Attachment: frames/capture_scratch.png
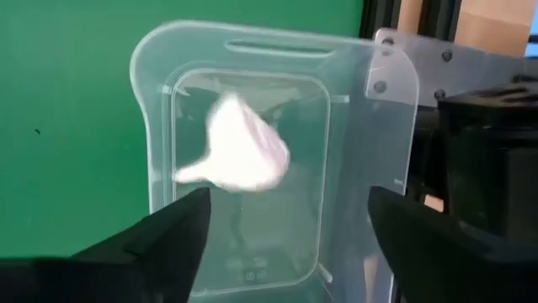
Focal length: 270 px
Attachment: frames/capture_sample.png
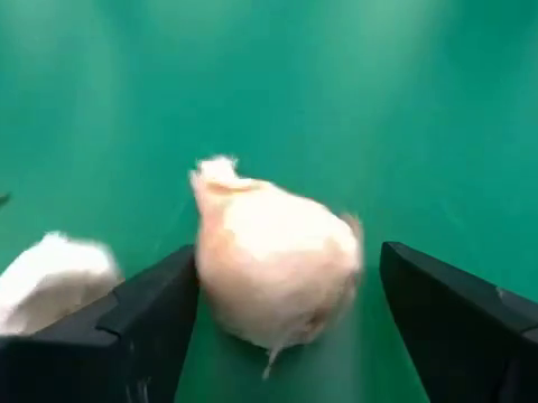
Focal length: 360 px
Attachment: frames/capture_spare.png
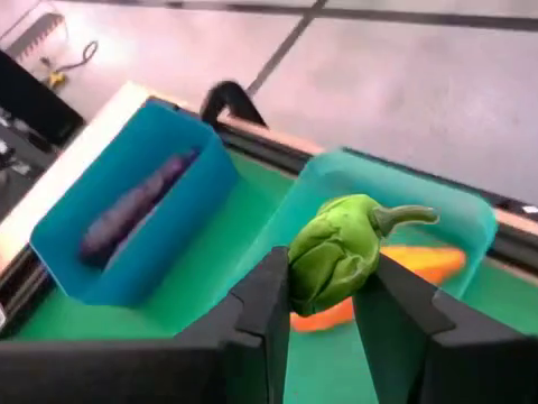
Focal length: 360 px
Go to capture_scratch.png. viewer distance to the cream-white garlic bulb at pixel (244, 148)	17 centimetres
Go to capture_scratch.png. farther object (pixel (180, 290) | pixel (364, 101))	pixel (364, 101)
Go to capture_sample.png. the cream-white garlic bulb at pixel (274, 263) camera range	9 centimetres
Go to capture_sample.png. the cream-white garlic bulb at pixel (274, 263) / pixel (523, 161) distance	12 centimetres
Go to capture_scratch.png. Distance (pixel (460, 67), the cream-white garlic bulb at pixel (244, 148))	19 centimetres
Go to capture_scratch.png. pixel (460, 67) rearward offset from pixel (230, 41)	3 centimetres
